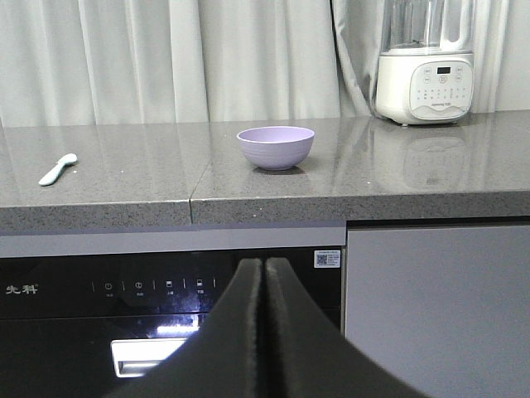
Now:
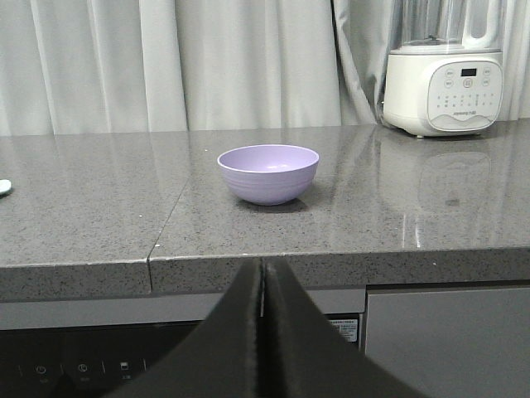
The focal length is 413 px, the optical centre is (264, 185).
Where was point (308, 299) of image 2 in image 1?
on the gripper
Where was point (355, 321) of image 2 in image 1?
[339, 251]
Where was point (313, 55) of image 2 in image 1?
[316, 57]
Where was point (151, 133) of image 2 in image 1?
[178, 123]
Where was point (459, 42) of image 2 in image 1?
[437, 45]
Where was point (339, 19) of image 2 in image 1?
[338, 26]
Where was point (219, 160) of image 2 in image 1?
[239, 136]
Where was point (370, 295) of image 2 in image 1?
[349, 232]
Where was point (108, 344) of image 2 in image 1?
[158, 266]
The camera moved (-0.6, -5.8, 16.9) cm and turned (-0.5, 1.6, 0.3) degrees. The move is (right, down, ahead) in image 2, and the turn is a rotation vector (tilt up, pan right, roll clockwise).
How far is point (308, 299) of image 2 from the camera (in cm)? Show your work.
In image 1: it moves with the camera, so can't triangulate
Depth by eye ≈ 9.4 cm
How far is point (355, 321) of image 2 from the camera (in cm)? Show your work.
In image 1: (339, 251)
Lens distortion: small
Corrected for the turn = (339, 251) rotated by (0.5, -1.6, -0.3) degrees = (327, 247)
Parallax in y = 247 - 321 = -74 px
Pixels from centre = 247 - 185 = 62 px
Depth = (focal length × move down - pixels from centre × move ahead) / parallax = (413 × (-5.8) - 62 × 16.9) / (-74) = (-2395.4 - 1047.8) / (-74) = -3443.2 / (-74) = 46.5 cm
